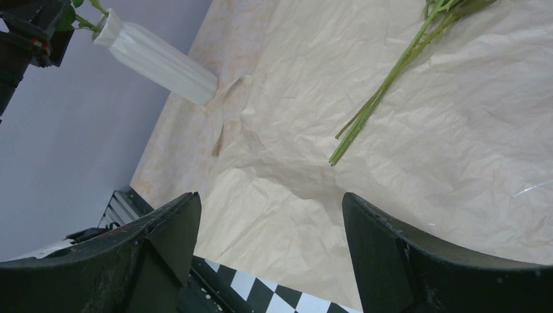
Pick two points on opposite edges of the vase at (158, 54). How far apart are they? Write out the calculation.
Physical size ≈ 7.6 cm
Opposite edges: (146, 76), (166, 42)
Size in the image = sqrt((166 - 146)^2 + (76 - 42)^2) = 39 px
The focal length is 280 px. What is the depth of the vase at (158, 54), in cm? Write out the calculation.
Distance from the camera = focal length * physical size / size in the image = 280 * 7.6 / 39 = 54.6 cm
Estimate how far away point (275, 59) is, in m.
0.54
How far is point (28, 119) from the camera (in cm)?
63.3
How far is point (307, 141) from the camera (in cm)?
43.5
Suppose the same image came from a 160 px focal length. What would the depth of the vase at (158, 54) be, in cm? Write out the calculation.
Distance from the camera = focal length * physical size / size in the image = 160 * 7.6 / 39 = 31.2 cm
